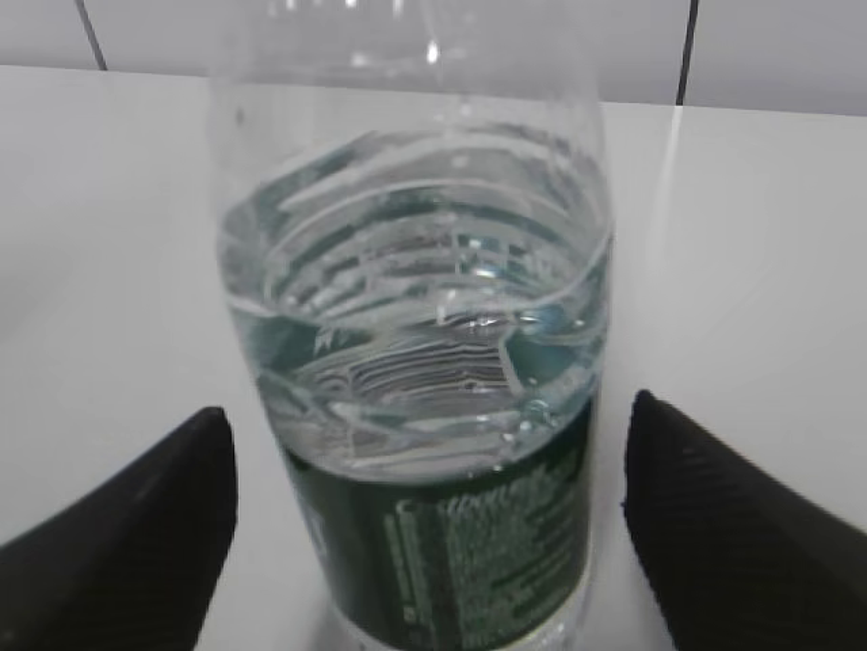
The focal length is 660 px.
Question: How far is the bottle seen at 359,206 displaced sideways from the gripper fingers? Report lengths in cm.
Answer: Left 2.9 cm

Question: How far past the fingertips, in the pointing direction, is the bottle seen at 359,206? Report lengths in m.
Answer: About 0.195 m

